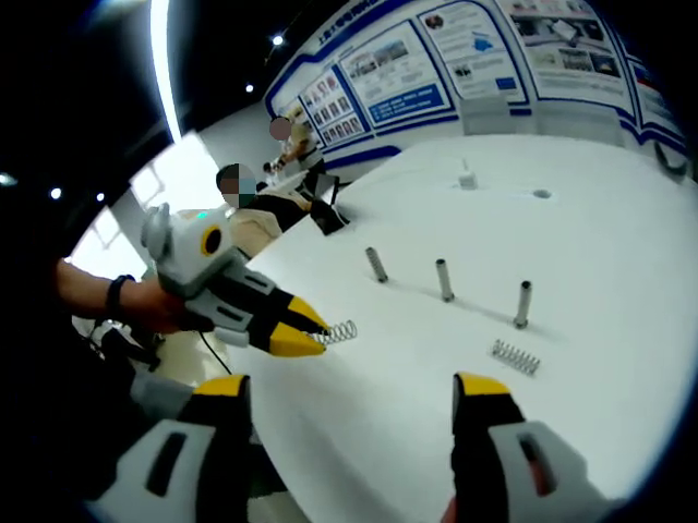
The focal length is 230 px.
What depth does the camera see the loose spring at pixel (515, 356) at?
The loose spring at pixel (515, 356) sits about 16.3 cm away.
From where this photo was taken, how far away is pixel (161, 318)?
Roughly 17.6 cm from the viewpoint.
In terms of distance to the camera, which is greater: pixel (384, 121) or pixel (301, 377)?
Pixel (384, 121), I'd say.
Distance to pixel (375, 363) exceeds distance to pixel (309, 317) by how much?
3.4 cm, approximately.
